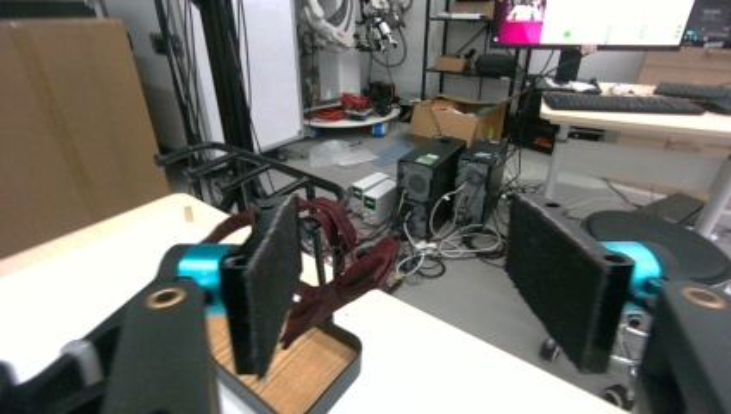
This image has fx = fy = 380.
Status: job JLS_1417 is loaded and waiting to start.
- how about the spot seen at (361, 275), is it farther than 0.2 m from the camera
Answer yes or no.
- Yes
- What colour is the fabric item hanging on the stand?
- The fabric item is dark red.
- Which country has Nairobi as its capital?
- Kenya
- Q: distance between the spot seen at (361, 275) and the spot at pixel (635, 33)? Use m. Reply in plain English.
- Close to 1.52 m.
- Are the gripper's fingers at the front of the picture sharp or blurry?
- Blurry
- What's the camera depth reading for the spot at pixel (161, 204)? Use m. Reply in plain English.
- Approximately 0.70 m.
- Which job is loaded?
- JLS_1417
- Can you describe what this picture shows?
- A robot gripper reaches over a pale table holding a rack with fabric on it, in a cluttered room with computers, cables and a desk.
